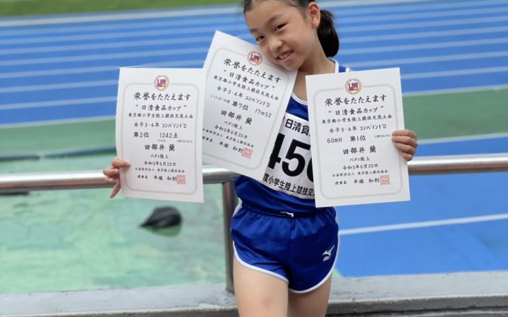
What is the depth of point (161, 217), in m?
8.006
